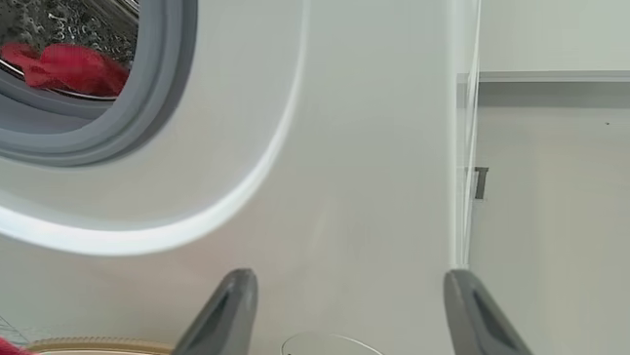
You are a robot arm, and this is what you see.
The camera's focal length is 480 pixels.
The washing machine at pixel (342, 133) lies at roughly 281 mm from the camera.
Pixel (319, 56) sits 260 mm from the camera.
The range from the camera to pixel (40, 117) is 399 mm.
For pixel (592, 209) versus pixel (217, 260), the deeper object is pixel (592, 209).
